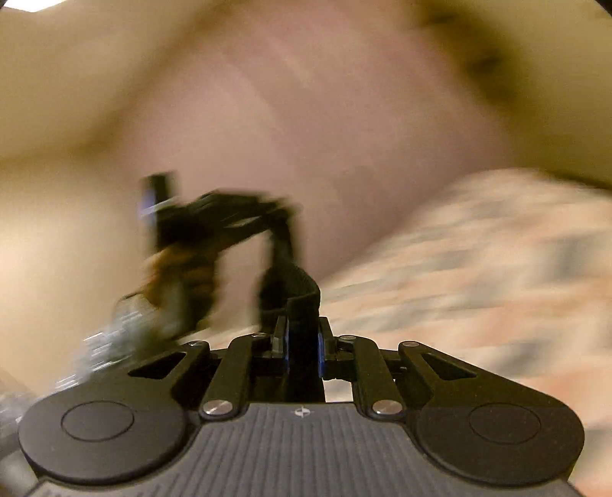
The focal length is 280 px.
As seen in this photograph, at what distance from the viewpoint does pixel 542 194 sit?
661mm

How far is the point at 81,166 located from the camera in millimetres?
1927

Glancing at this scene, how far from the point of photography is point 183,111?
1.802m

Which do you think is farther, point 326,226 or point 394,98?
point 326,226

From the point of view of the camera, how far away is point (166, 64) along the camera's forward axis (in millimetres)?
1650

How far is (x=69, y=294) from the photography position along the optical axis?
5.358ft

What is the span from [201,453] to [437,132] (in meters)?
1.998

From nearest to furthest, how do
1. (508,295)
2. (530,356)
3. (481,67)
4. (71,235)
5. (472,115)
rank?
(530,356), (508,295), (481,67), (472,115), (71,235)

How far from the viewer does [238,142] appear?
1840 millimetres

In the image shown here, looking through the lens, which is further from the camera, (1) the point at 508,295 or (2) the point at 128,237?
(2) the point at 128,237

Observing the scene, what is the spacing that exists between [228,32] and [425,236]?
6.203 ft

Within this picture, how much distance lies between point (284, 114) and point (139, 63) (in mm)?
1393

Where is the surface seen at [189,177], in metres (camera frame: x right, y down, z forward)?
(-0.868, -0.626, 1.987)

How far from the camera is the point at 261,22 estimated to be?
4.787ft

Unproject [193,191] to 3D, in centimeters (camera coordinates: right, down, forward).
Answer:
(-83.9, -52.4, 202.3)

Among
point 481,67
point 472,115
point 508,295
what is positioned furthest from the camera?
point 472,115

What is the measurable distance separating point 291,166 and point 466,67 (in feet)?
4.348

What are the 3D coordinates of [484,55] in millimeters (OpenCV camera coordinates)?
(1082, -1233, 1126)

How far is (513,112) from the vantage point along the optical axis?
1.362 metres

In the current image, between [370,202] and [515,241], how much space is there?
4.224 ft

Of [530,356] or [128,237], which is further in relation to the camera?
[128,237]

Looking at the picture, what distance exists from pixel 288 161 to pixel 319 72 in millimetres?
655

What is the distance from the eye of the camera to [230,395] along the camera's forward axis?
6.1 cm
